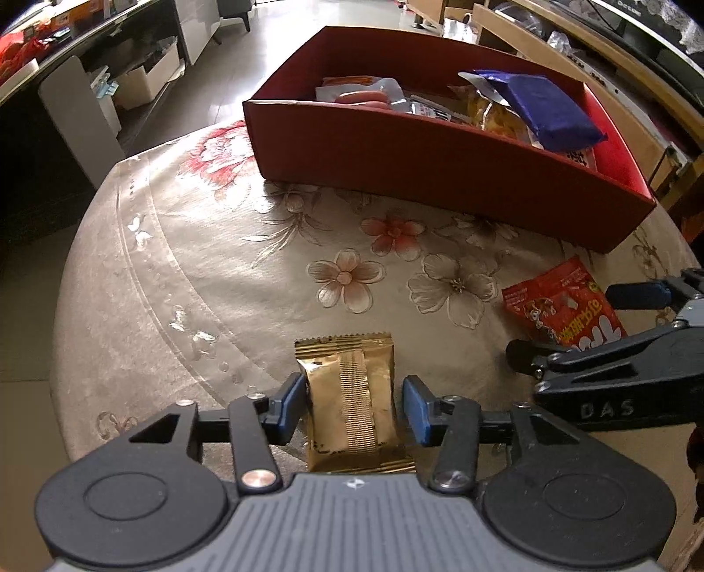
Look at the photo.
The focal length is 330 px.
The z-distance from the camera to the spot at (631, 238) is 0.214 m.
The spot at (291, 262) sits 0.193 m from the camera.
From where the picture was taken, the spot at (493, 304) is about 0.184 m away.
